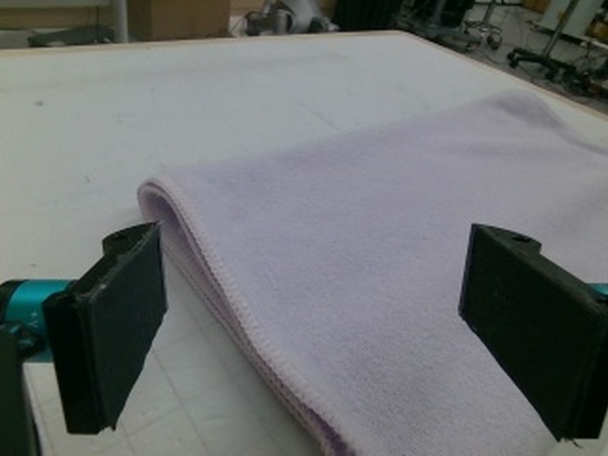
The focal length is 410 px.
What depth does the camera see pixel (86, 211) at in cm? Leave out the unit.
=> 19.6
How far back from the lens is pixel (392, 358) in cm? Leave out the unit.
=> 16.9
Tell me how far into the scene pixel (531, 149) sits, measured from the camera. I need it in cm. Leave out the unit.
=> 37.2
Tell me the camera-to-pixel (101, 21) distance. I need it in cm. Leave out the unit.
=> 195.2
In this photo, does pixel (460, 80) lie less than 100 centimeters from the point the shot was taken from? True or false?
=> True.
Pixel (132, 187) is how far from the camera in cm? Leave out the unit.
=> 21.8
